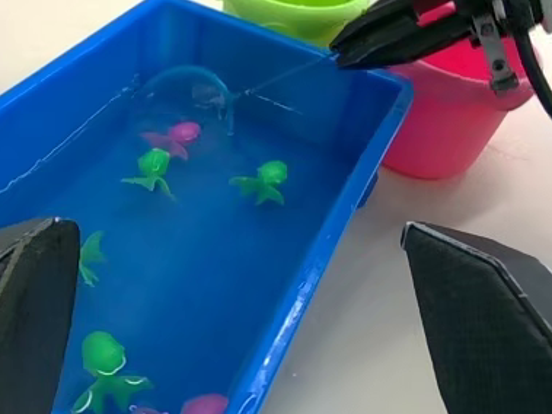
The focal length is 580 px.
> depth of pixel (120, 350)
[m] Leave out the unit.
0.253
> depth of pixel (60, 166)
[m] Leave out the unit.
0.331
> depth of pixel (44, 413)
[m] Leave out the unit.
0.072
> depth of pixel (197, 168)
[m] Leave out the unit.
0.364
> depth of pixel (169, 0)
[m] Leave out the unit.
0.382
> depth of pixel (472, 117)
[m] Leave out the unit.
0.360
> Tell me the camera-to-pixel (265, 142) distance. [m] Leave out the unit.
0.396
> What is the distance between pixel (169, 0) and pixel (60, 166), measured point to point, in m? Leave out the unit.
0.139
